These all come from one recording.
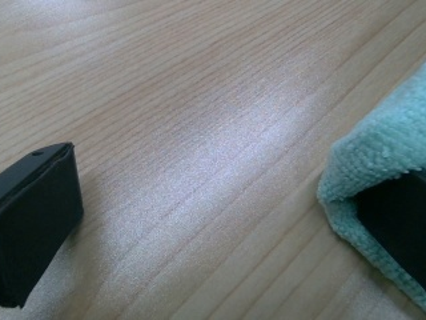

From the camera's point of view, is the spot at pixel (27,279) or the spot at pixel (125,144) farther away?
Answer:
the spot at pixel (125,144)
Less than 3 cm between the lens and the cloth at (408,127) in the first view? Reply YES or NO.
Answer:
NO
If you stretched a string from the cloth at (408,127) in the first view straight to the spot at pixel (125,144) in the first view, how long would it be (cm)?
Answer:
8.5 cm
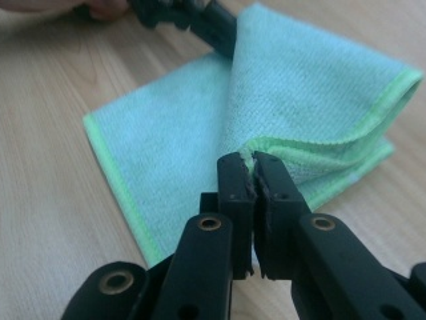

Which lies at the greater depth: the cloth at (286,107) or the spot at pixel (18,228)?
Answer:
the spot at pixel (18,228)
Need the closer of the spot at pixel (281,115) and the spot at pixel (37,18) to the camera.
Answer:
the spot at pixel (281,115)
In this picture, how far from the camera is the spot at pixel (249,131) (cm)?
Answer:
12.3 cm
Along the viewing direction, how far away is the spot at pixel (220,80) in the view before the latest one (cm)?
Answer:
11.9 cm
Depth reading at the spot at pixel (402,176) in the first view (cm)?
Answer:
7.0 cm
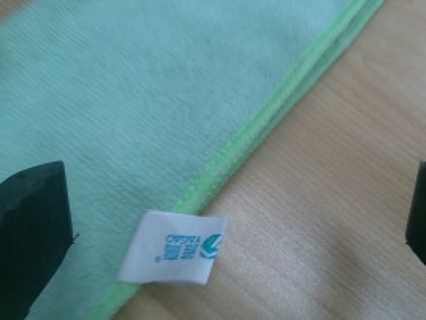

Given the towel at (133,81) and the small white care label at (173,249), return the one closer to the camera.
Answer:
the small white care label
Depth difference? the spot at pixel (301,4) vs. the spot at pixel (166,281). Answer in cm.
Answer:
5.1 cm
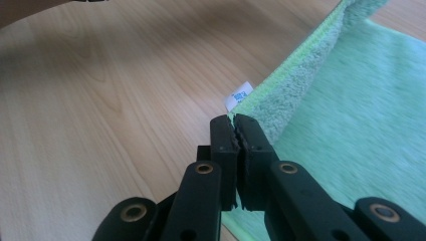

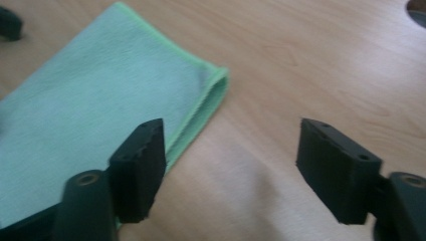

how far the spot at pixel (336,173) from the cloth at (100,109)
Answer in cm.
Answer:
14.9 cm
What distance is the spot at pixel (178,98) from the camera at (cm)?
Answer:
16.0 cm
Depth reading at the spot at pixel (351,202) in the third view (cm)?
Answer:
12.5 cm
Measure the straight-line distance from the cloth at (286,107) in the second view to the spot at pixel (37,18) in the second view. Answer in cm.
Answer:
24.9 cm
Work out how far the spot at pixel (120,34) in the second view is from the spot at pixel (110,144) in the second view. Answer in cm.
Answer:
10.4 cm
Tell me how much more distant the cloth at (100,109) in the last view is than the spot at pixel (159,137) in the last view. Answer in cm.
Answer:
6.8 cm
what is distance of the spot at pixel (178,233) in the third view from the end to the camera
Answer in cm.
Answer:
10.8 cm
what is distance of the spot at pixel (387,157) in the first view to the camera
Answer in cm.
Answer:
6.8 cm
